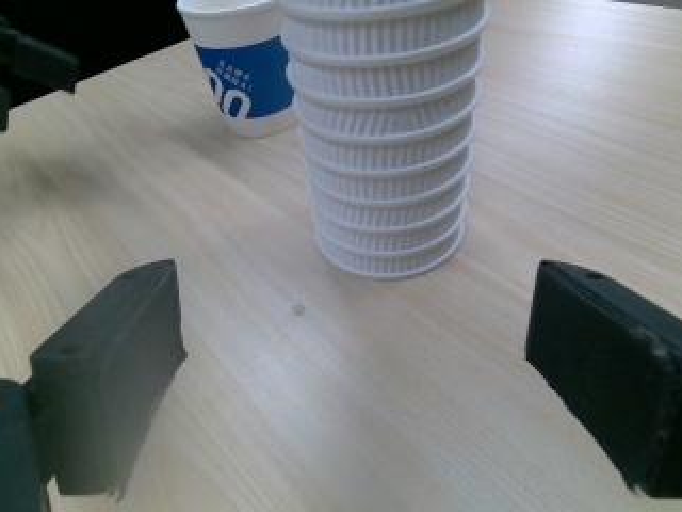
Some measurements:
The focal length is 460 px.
Camera distance of the spot at (201, 250) (cm)? Digits only.
Answer: 25.4
The spot at (103, 82) is how far from the camera (cm)? Digits only.
Answer: 45.7
At what distance from the camera does the cup @ (241, 73) appear (cm)? Digits only.
Answer: 30.2
How far does the camera sit from the spot at (489, 165) (cm)? Digits only.
Answer: 28.4
